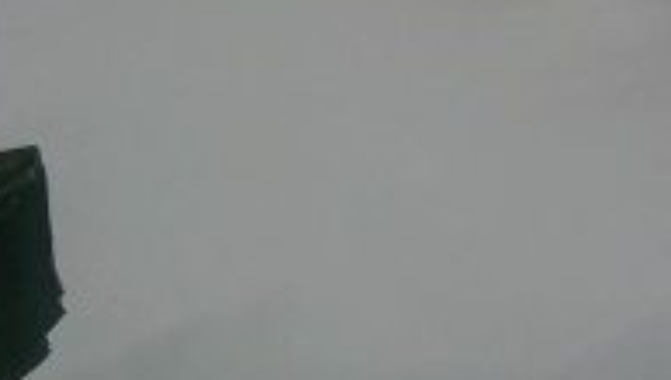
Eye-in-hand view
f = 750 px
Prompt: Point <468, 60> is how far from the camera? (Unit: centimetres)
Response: 24.0 cm.

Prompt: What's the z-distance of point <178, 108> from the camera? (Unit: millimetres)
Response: 221 mm.

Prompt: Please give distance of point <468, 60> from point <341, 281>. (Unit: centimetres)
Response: 10.0 cm.

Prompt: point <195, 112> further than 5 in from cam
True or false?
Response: True.

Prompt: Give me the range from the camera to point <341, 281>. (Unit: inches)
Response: 6.9 in.

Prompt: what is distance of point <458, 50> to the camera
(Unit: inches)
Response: 9.6 in.

